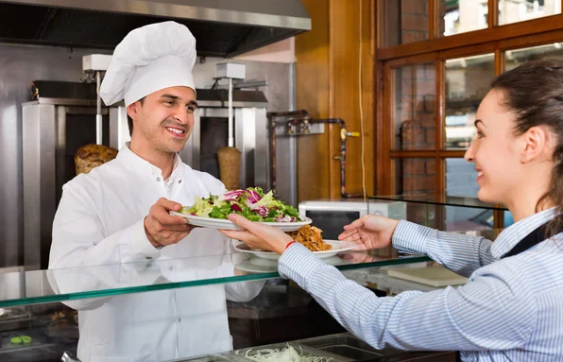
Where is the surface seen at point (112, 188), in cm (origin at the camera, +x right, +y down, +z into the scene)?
(-51, 2, 200)

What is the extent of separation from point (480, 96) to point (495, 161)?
293 cm

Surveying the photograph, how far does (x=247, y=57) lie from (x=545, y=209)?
11.7 feet

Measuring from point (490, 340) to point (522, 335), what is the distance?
48 millimetres

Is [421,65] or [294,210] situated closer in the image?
[294,210]

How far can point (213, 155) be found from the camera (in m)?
3.99

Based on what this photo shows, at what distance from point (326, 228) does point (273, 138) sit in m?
1.18

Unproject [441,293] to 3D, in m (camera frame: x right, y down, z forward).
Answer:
(0.25, 0.18, 1.05)

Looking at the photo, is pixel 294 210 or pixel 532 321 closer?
pixel 532 321

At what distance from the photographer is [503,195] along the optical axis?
1131 mm

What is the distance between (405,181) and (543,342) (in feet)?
11.2

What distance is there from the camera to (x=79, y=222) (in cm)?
180

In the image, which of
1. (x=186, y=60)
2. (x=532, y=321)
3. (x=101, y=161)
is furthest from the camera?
(x=101, y=161)

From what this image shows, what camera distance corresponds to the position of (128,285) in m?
1.11

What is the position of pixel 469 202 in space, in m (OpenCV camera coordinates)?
(0.79, 0.09, 2.81)

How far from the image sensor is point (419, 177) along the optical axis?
4.28 meters

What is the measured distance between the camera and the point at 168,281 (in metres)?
1.15

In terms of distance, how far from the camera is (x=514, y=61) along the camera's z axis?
3.65 metres

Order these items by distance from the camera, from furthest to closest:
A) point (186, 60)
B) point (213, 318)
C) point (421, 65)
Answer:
point (421, 65) > point (186, 60) > point (213, 318)

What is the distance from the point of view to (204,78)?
427cm

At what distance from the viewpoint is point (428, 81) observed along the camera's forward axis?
4.21 metres

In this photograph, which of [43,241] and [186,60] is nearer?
[186,60]

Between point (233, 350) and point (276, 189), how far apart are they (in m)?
3.14
